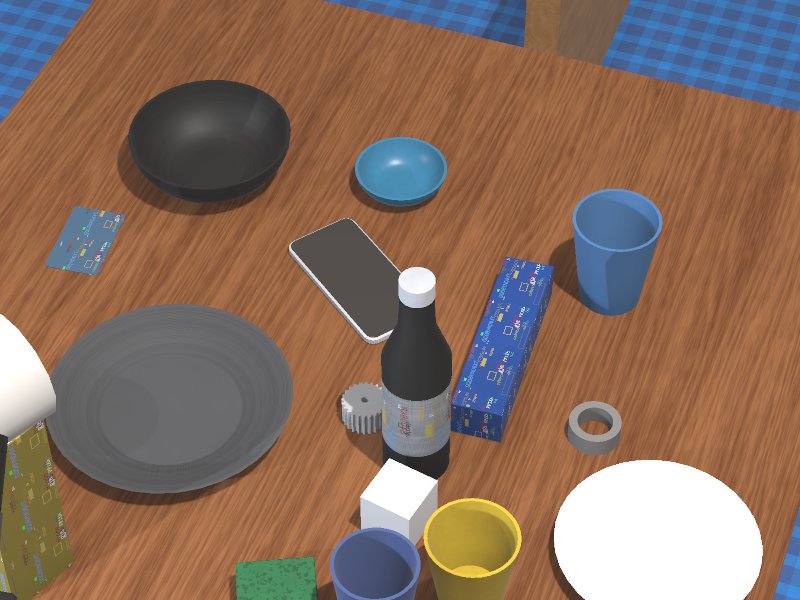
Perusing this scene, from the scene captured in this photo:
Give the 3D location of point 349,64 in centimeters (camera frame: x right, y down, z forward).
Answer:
(-5.4, -25.4, 214.5)

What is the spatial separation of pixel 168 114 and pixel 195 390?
0.35 meters

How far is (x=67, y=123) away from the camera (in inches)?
81.93

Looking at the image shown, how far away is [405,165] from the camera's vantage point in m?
2.03

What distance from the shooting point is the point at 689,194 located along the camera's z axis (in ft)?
6.58

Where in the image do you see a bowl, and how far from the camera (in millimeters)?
(210,140), 2055 millimeters

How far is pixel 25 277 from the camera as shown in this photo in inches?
75.97

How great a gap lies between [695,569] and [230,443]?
16.72 inches

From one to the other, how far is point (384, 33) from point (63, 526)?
29.81 inches

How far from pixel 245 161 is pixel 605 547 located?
58.8cm

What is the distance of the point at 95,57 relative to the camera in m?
2.15

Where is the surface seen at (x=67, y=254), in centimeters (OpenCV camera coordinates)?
(-32.6, -4.5, 195.0)

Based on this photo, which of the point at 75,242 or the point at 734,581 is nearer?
the point at 734,581

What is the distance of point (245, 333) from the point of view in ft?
6.08

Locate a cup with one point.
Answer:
[471,549]

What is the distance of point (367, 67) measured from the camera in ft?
7.03

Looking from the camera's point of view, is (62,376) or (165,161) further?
(165,161)

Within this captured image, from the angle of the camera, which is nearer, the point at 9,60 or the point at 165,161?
the point at 165,161

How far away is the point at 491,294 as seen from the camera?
1860mm
